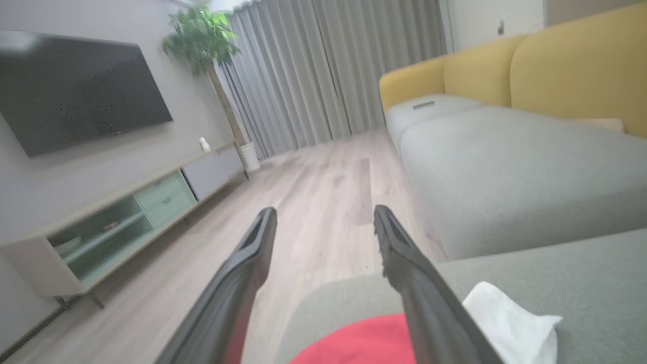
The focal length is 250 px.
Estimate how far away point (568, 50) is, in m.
0.891
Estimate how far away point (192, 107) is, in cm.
289.5
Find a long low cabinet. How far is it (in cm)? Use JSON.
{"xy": [127, 218], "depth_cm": 165.8}
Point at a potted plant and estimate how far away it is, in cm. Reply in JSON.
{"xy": [202, 40], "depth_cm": 271.1}
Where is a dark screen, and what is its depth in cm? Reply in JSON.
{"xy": [76, 91], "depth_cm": 164.3}
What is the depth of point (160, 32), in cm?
258.5
